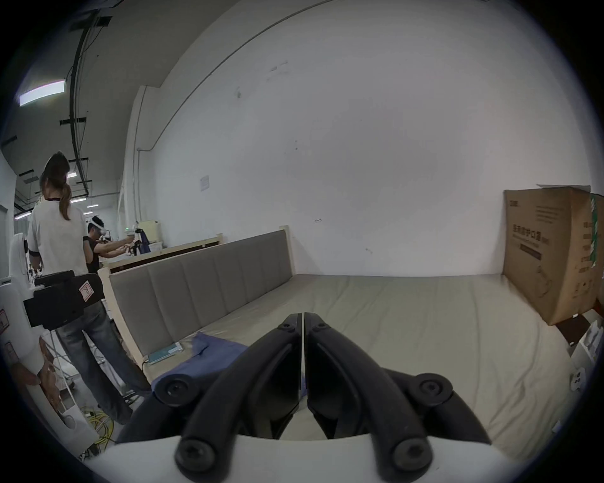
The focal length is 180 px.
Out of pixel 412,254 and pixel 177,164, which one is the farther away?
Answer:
Pixel 177,164.
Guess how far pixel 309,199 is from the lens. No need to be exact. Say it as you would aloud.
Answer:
One hundred twenty-four centimetres.
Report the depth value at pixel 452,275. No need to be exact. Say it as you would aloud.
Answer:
Eighty-two centimetres.
